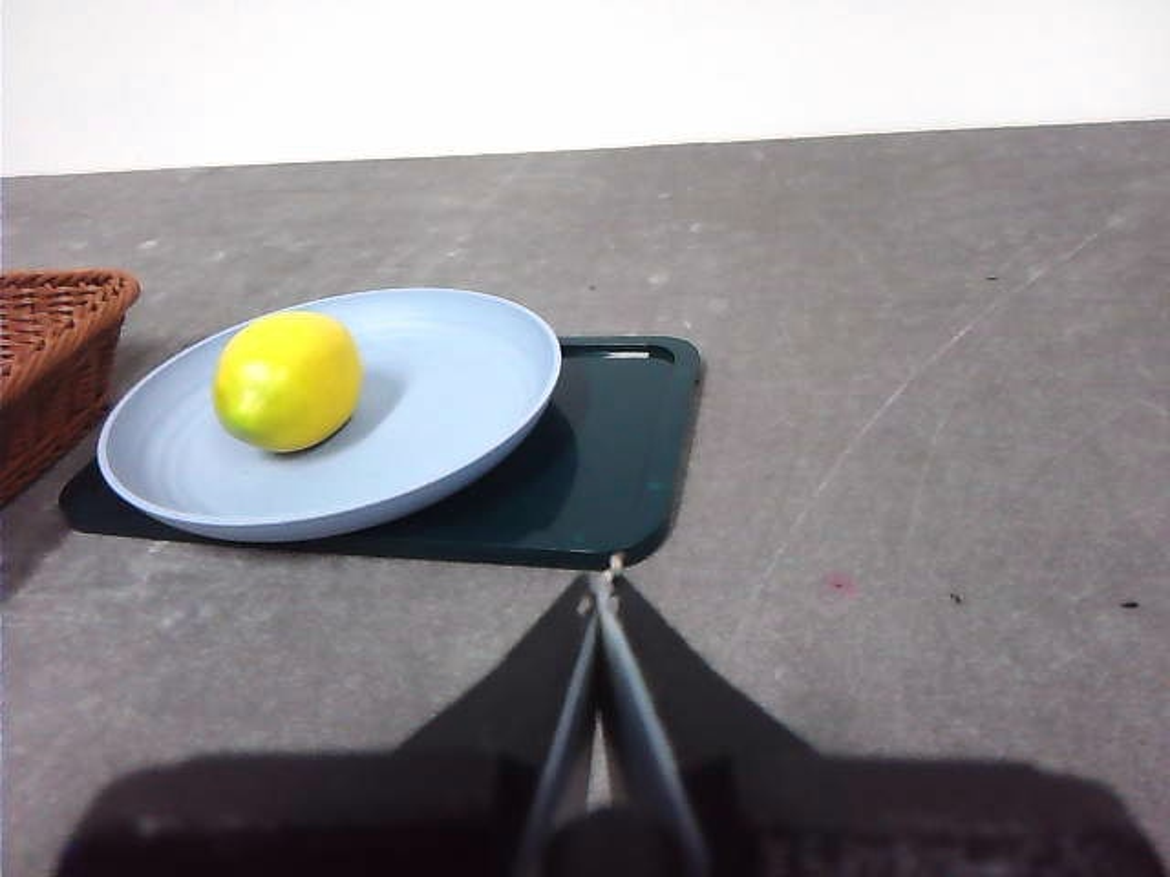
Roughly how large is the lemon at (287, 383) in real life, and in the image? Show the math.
True span ≈ 6.2 cm
Edges: (287, 311), (287, 450)
Span in pixels = 450 − 311 = 139 px
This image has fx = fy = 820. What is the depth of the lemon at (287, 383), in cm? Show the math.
Depth = focal length × true span ÷ span in pixels = 820 × 6.2 ÷ 139 = 36.6 cm
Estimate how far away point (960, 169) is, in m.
0.599
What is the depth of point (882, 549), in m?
0.296
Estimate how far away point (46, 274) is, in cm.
42.5
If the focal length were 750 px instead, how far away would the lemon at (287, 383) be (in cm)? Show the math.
Depth = focal length × true span ÷ span in pixels = 750 × 6.2 ÷ 139 = 33.5 cm
